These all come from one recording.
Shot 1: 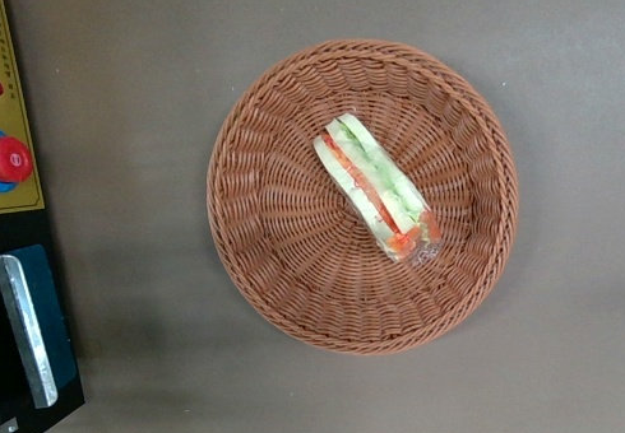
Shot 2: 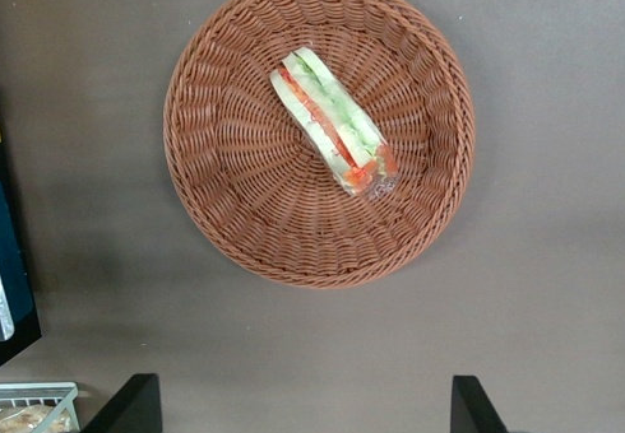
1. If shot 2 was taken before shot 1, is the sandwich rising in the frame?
no
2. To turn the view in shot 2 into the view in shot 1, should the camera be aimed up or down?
up
